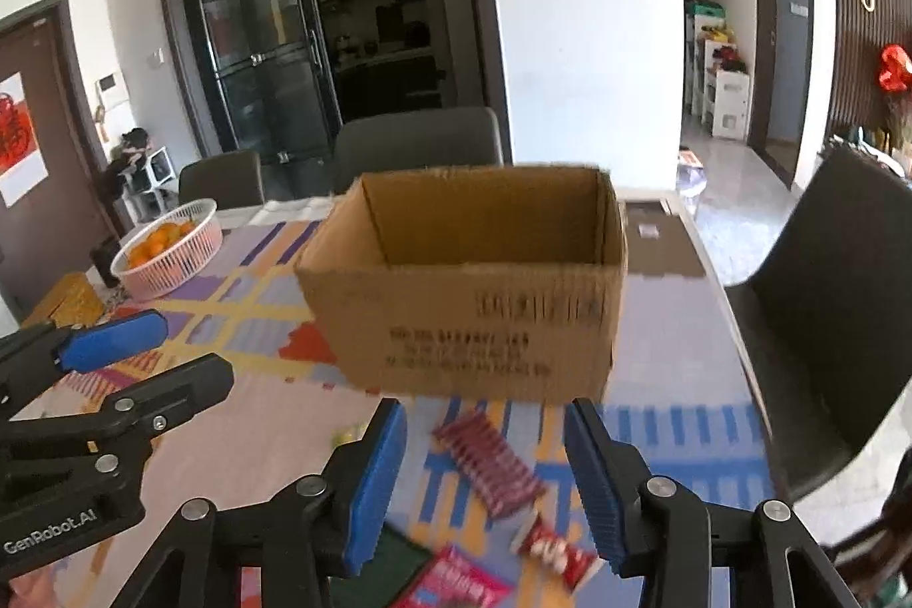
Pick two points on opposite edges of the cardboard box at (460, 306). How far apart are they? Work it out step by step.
Physical size ≈ 20.0 cm
Edges: (460, 168), (460, 395)
Size in pixels = 395 - 168 = 227 px
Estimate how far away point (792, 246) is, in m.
0.594
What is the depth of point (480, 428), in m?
0.321
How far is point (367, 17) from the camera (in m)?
3.006
